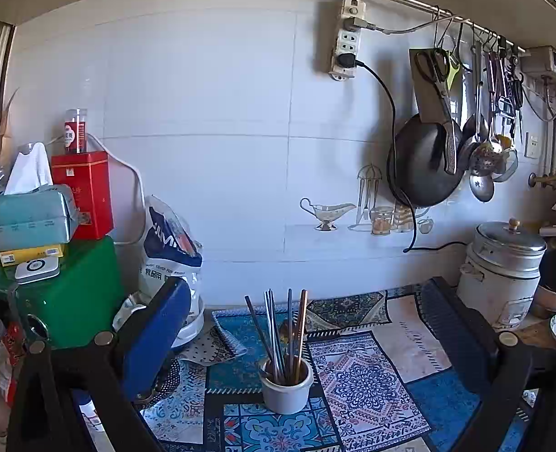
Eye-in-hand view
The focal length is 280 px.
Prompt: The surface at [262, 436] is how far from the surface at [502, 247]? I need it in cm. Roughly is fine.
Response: 65

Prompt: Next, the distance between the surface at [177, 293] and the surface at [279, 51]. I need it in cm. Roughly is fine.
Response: 56

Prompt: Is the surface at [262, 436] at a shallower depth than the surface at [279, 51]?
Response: Yep

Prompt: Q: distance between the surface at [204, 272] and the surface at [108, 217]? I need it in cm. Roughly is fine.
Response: 27

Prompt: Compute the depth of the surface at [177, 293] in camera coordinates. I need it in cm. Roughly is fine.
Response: 11

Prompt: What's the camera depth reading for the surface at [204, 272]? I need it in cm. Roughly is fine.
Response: 66

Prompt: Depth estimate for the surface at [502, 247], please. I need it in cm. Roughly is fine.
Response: 51

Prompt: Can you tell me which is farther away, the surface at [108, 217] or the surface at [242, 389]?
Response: surface at [108, 217]

